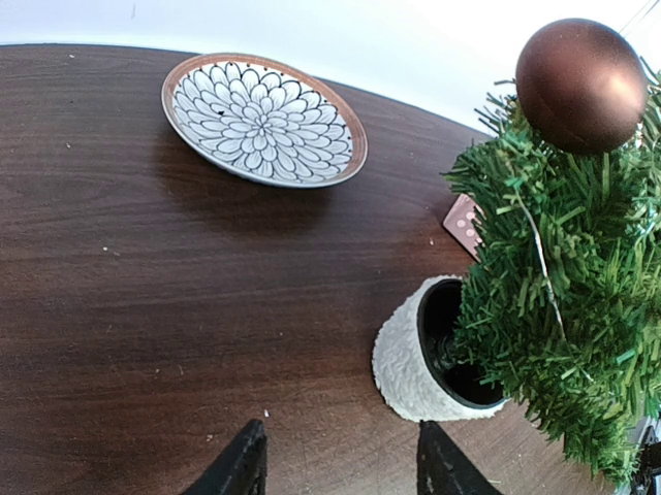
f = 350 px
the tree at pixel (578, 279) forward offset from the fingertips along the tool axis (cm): 2.4
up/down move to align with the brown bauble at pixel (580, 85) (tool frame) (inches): 4.0 up
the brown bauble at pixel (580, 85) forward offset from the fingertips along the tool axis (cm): 2.7
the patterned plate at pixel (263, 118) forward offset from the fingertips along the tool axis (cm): 29.6
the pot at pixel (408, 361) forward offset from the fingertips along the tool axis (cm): 10.1
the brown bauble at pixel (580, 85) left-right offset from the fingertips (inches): 2.7 right
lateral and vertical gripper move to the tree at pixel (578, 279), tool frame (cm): 7.8 right / 4.0 up
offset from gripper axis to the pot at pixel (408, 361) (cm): 4.1 right / 5.9 down
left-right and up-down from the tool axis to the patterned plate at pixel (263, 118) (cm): 8.2 left / 8.1 up
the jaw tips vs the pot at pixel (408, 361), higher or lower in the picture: lower
